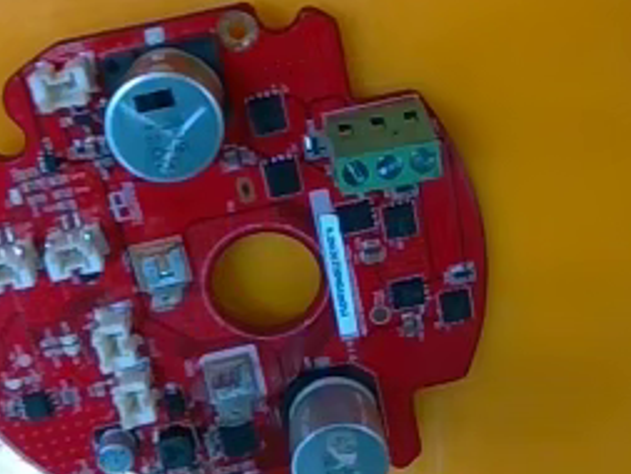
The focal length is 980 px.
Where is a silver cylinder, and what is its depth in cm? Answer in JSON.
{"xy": [335, 442], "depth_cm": 15.7}
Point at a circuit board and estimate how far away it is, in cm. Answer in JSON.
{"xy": [78, 298], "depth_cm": 16.1}
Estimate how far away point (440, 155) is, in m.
0.154
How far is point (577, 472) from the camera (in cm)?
18.7
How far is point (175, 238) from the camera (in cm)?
15.8
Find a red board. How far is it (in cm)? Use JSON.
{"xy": [21, 348], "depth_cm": 16.4}
